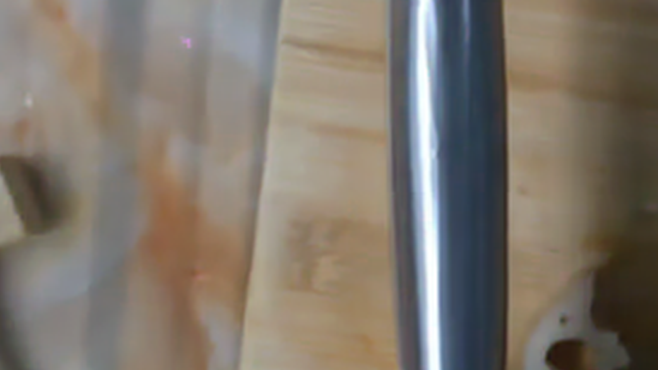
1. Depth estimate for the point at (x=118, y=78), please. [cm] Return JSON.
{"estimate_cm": 29.6}
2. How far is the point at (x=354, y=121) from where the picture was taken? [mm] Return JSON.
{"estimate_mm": 269}
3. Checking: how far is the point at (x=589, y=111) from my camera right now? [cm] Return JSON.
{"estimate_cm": 26.0}
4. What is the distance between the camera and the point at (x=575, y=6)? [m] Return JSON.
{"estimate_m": 0.258}
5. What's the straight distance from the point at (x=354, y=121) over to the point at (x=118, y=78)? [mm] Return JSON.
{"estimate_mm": 67}
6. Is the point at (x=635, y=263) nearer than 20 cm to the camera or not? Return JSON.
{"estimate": false}
